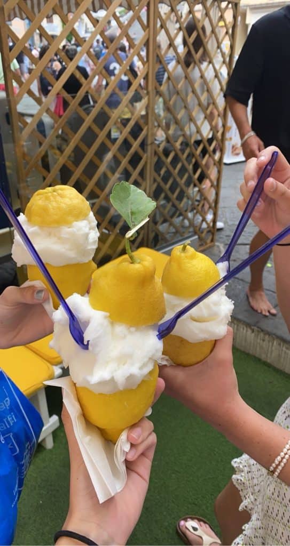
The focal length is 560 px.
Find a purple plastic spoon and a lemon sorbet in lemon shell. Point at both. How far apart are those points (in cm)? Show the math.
Purple plastic spoon: at (247, 213), depth ~ 55.8 cm
Lemon sorbet in lemon shell: at (115, 344), depth ~ 49.1 cm
Offset in the image plane ~ 17.7 cm
Depth offset = 55.8 - 49.1 = 6.7 cm
Total distance = sqrt(offset in the image plane**2 + depth offset**2) = sqrt(17.7**2 + 6.7**2) = 18.9 cm
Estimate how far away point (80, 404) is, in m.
0.537
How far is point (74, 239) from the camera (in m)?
0.560
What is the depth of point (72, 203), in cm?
56.4
